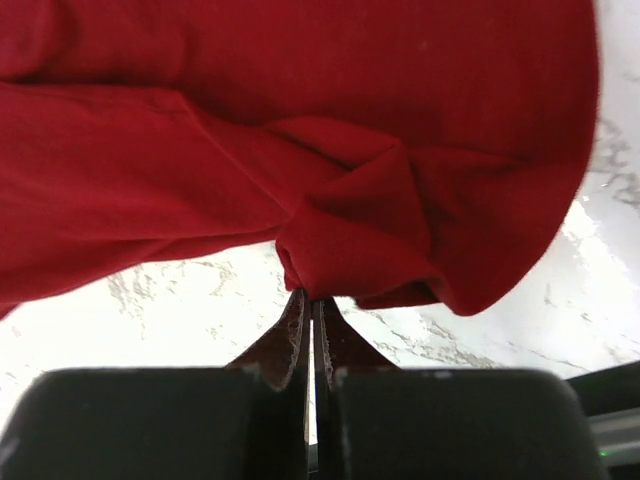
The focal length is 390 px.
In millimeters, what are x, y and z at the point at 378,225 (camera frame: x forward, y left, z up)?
(152, -23, 6)

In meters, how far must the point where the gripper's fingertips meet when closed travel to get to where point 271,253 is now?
0.061

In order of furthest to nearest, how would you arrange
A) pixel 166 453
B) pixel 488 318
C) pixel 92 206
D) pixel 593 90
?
pixel 92 206
pixel 488 318
pixel 593 90
pixel 166 453

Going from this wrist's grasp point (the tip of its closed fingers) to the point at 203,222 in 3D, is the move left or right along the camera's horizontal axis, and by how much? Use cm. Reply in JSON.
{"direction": "left", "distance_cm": 5.2}

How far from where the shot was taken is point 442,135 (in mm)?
154

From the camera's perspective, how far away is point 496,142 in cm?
14.8

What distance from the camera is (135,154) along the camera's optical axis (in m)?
0.181

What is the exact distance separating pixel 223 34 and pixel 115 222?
0.105 meters

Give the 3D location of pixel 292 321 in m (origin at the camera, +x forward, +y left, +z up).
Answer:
(0.105, 0.007, -0.022)

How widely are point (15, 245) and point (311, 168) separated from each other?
0.186m

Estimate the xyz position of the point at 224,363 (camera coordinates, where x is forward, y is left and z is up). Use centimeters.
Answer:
(24.4, 5.9, -7.7)

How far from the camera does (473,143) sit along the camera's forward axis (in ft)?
0.494

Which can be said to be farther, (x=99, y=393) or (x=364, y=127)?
(x=364, y=127)

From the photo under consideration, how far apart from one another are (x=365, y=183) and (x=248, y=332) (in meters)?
0.124

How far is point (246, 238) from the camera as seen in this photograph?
196mm

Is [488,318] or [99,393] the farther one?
[488,318]

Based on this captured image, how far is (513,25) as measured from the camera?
0.437 feet

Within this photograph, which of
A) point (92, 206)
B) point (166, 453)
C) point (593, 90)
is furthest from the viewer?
point (92, 206)

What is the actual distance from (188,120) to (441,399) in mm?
170

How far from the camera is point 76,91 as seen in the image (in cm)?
17.6

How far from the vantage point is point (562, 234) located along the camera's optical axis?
15.2 cm

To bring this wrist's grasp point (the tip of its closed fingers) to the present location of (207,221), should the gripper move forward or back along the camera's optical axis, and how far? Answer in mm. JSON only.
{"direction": "forward", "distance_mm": 36}

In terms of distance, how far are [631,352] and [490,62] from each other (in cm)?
12.9

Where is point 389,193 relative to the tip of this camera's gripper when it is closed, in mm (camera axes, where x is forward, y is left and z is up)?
(2, -29, 39)

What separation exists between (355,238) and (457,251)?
0.046 metres

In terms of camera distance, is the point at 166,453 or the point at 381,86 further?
the point at 381,86

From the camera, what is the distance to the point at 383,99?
156mm
